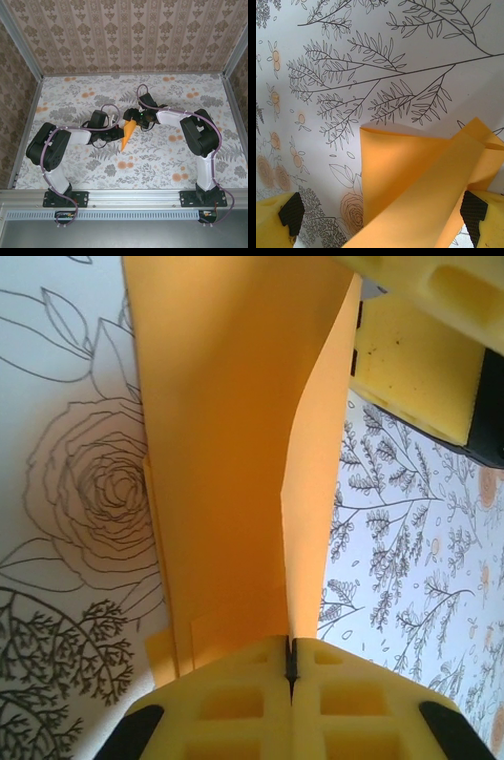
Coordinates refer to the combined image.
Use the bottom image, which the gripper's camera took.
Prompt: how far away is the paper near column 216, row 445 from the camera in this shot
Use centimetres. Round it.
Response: roughly 10 centimetres

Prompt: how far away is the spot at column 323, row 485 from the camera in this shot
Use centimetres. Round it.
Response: roughly 11 centimetres

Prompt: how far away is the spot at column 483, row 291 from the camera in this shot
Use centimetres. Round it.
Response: roughly 5 centimetres

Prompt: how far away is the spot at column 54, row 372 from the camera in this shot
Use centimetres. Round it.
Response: roughly 8 centimetres

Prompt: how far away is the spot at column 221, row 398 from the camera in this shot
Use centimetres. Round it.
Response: roughly 10 centimetres

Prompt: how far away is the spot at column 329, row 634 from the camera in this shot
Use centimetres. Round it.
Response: roughly 15 centimetres

